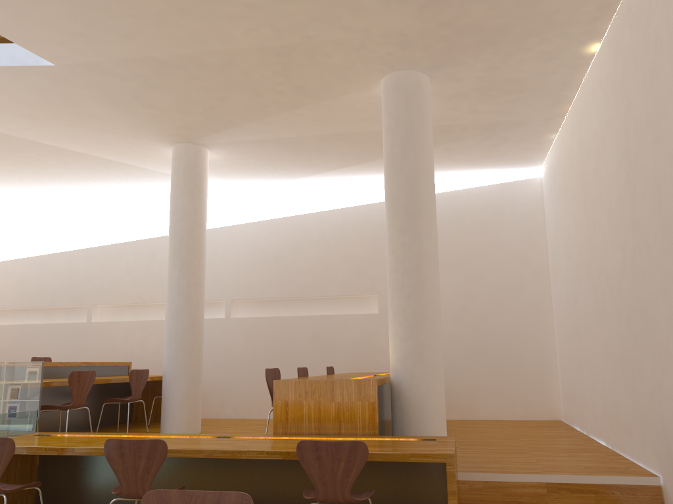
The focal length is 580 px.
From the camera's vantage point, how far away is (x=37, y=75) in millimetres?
5298

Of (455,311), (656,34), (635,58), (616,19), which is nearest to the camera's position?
(656,34)

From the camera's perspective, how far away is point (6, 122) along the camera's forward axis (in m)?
6.44

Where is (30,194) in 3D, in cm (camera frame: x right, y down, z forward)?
(-458, -86, 872)

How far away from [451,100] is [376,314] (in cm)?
330

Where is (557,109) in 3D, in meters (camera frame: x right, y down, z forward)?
(2.18, -1.41, 5.76)

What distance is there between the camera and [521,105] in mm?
5662

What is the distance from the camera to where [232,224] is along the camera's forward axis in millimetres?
8658

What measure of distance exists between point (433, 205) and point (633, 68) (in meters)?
1.72

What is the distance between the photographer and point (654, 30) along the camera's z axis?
131 inches

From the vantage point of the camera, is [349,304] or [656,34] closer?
[656,34]

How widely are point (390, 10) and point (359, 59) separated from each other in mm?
730

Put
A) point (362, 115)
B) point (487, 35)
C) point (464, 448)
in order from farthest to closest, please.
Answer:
1. point (362, 115)
2. point (464, 448)
3. point (487, 35)

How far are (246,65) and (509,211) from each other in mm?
4274

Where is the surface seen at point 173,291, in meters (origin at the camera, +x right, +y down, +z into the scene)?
(-1.81, 0.44, 6.46)

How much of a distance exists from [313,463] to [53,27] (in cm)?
375

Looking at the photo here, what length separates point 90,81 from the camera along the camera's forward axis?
17.6 ft

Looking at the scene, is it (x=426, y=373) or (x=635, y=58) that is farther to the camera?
(x=426, y=373)

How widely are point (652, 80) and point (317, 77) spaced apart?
8.81ft

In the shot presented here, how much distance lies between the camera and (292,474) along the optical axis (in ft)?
13.3

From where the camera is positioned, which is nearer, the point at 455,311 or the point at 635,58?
the point at 635,58

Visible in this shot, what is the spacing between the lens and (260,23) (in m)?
4.33

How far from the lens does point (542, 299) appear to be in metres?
7.45
